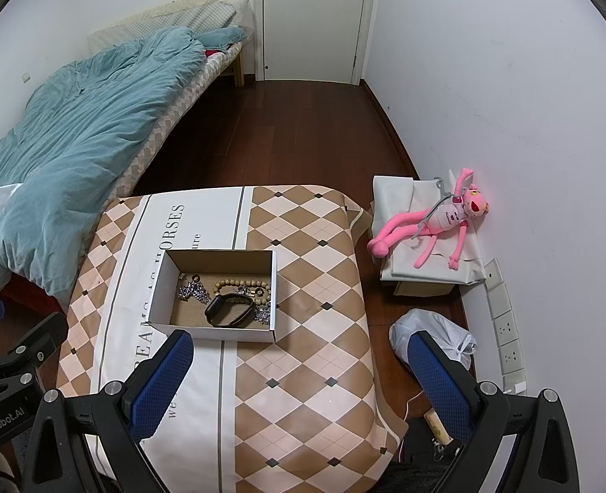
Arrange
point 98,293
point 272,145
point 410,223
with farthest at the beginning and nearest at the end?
point 272,145 → point 410,223 → point 98,293

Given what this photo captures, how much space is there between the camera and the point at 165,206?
503 mm

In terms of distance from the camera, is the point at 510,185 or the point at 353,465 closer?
the point at 353,465

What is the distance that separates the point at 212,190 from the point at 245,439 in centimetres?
48.0

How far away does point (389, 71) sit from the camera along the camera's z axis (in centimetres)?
138.1

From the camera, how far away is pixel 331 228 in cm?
48.8

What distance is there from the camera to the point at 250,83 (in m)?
1.954

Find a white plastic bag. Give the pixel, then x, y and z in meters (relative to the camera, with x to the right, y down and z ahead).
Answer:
(424, 322), at (0.381, 0.233, 0.722)

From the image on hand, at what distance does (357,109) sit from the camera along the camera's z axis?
172.5 cm

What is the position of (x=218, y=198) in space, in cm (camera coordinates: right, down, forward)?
(-17.8, -10.3, 52.0)

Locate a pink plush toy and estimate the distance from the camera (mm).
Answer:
(436, 221), 778 mm

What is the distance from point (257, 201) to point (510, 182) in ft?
2.296

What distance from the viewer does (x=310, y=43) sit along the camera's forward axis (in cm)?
168.0

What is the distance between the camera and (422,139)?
1.099 m

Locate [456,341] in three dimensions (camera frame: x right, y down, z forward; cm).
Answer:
(44.9, 27.2, 62.3)

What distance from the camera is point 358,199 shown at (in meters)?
1.183

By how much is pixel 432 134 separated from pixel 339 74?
1.434m

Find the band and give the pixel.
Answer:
(230, 310)

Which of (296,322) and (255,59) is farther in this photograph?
(255,59)

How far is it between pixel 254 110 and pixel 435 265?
5.071 feet
